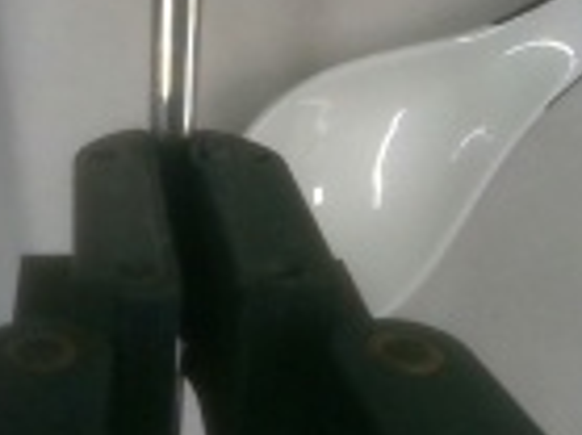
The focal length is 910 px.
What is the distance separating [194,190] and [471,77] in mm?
98

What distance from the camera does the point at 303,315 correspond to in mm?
68

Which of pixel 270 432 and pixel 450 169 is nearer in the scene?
pixel 270 432

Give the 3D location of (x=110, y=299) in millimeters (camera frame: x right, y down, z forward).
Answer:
(-13, 6, 66)

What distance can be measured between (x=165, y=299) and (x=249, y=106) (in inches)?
4.23

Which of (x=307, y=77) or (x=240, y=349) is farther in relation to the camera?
(x=307, y=77)

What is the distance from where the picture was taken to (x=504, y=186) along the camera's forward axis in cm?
19.1

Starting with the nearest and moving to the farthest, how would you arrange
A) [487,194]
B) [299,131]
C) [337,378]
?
[337,378] < [299,131] < [487,194]

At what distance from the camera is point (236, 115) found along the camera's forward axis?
17.0 cm

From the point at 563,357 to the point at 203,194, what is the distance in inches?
5.38

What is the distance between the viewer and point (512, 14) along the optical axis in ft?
0.607

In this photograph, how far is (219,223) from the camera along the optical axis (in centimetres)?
7.7

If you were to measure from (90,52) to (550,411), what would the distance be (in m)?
0.118

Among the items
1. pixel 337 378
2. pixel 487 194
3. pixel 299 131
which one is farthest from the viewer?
pixel 487 194

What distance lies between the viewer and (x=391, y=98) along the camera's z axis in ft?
0.547

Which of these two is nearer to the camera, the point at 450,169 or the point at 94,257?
the point at 94,257

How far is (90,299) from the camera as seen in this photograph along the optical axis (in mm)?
67

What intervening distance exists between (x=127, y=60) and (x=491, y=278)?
0.084m

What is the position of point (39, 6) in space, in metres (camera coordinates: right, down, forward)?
(-0.044, -0.037, 0.155)

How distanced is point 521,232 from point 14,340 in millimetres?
145

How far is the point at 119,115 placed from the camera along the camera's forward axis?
16.3 cm

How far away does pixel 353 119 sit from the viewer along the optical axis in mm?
164

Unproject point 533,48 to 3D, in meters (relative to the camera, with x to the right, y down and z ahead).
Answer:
(0.042, -0.031, 0.174)
